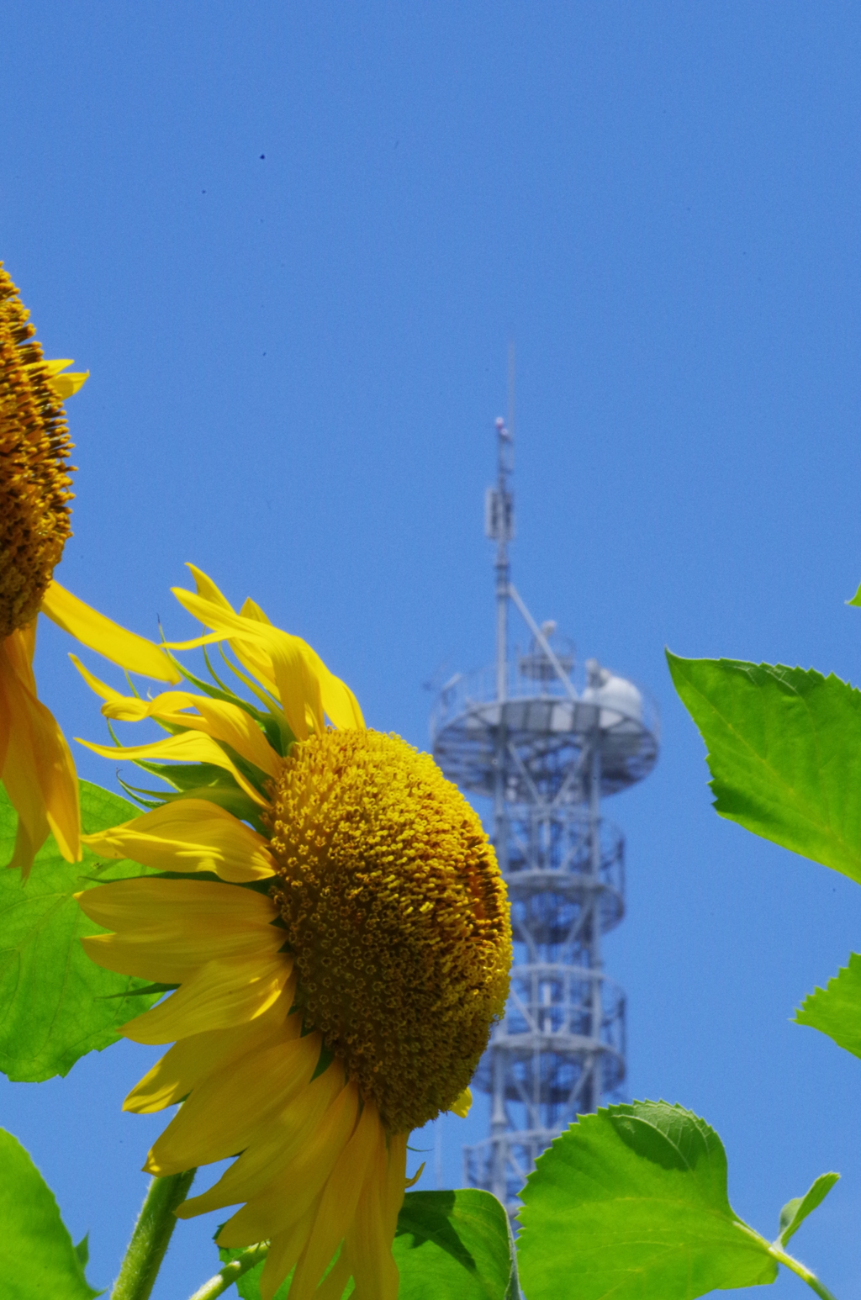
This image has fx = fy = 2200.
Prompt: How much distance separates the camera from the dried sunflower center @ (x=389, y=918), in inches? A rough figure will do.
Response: It's about 33 in away.

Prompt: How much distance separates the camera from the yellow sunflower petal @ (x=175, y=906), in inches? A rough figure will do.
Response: It's about 31 in away.

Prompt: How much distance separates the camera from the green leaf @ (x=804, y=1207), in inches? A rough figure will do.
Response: It's about 36 in away.

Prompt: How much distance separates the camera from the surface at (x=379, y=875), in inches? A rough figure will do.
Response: It's about 33 in away.

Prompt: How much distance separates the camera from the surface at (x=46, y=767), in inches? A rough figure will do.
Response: It's about 31 in away.

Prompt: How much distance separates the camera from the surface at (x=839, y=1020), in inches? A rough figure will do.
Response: It's about 36 in away.

